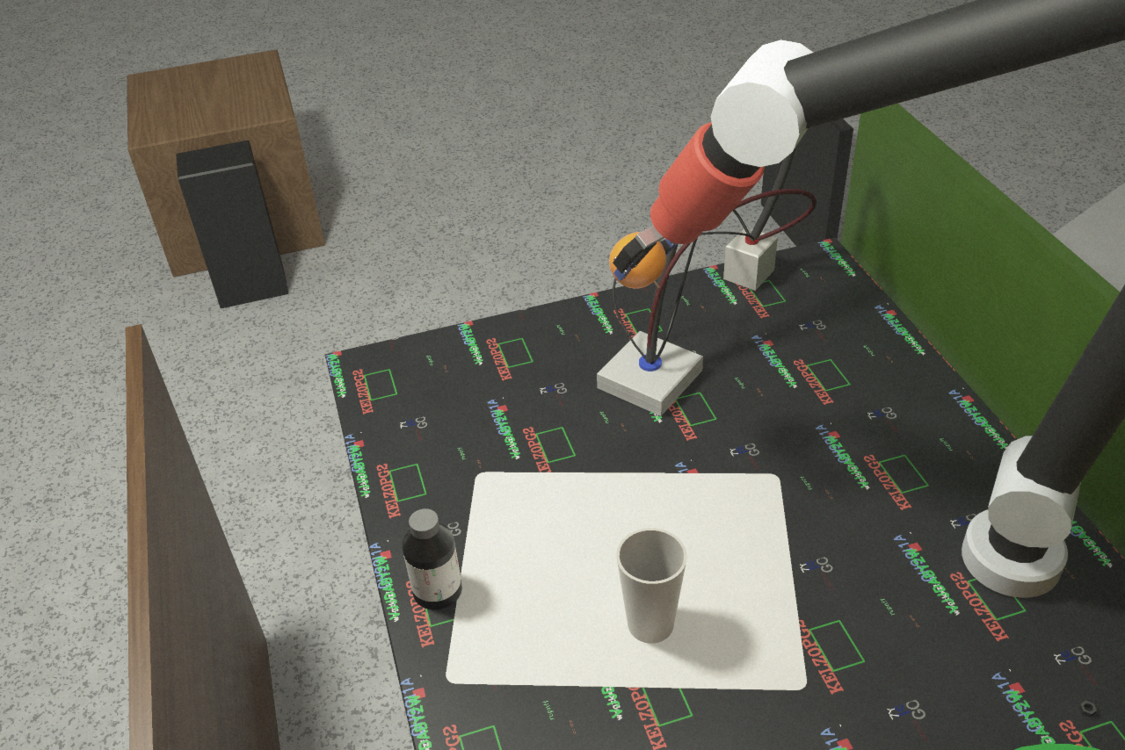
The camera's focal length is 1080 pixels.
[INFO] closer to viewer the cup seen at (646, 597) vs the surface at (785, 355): cup seen at (646, 597)
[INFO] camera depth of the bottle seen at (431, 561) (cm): 111
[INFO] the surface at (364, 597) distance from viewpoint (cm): 193
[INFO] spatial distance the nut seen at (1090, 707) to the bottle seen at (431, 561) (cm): 66
